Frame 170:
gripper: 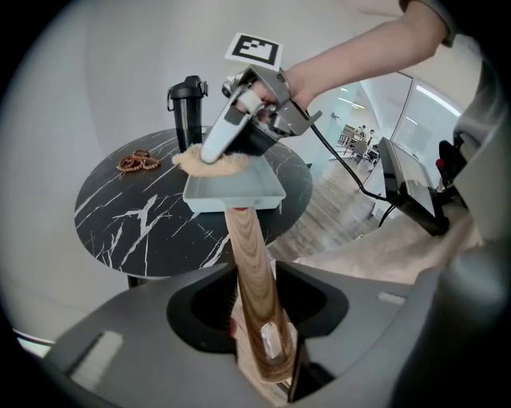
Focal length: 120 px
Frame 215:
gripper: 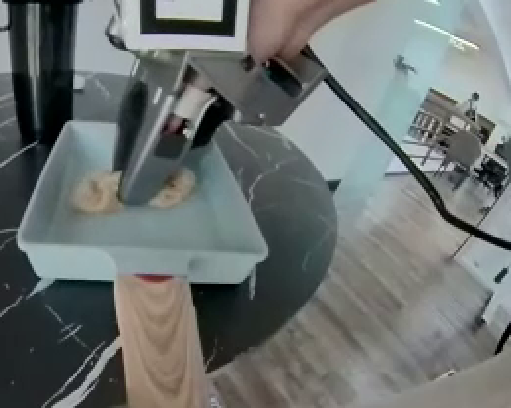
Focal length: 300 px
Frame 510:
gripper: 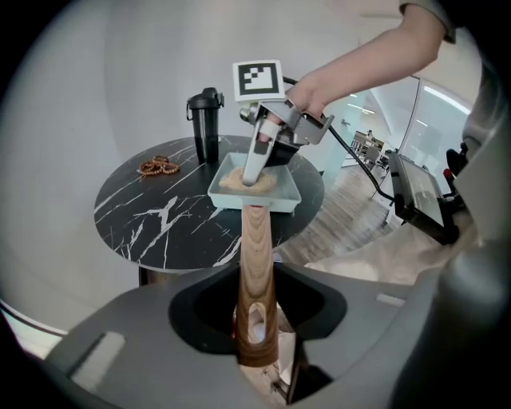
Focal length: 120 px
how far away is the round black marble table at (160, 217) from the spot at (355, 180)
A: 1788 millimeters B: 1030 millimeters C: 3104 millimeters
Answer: C
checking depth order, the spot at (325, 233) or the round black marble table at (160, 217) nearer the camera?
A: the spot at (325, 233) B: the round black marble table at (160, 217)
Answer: B
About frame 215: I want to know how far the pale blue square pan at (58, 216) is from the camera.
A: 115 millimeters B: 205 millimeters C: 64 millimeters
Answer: B
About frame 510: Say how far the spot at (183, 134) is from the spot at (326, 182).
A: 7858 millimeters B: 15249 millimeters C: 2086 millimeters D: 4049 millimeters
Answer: C
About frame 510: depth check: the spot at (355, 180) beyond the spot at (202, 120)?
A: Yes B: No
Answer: A
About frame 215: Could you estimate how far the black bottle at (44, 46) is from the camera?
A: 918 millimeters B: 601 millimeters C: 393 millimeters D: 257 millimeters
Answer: D
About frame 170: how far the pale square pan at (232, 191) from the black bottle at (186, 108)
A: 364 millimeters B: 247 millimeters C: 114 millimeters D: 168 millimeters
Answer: B
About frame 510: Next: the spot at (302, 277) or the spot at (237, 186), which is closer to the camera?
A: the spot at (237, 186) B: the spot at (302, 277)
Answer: B
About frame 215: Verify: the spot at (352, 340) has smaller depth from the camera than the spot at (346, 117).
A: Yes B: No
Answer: A
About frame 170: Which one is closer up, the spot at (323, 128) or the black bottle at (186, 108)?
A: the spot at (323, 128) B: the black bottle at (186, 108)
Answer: B
